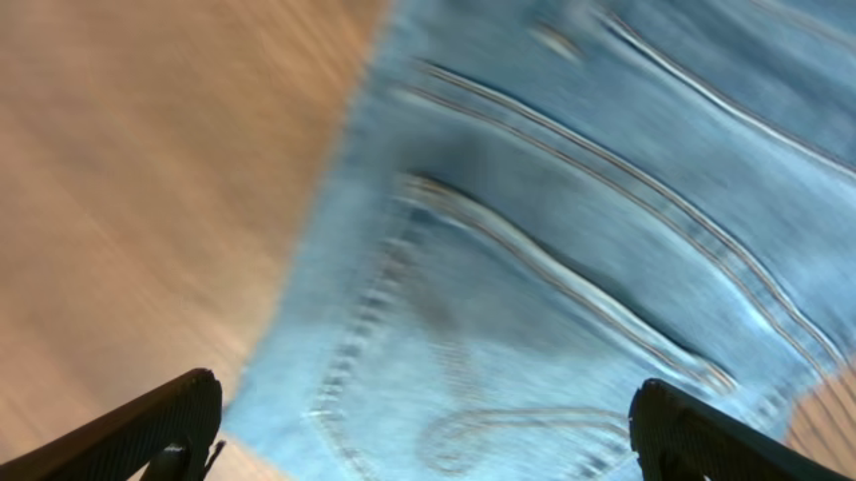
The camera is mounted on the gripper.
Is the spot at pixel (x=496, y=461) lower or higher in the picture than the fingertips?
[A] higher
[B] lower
B
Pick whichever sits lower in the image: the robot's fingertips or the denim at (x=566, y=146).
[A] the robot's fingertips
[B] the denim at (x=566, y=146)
A
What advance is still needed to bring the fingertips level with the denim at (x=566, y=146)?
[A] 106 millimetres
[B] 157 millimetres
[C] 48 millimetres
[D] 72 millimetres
A
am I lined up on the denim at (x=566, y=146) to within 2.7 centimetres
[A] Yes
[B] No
B
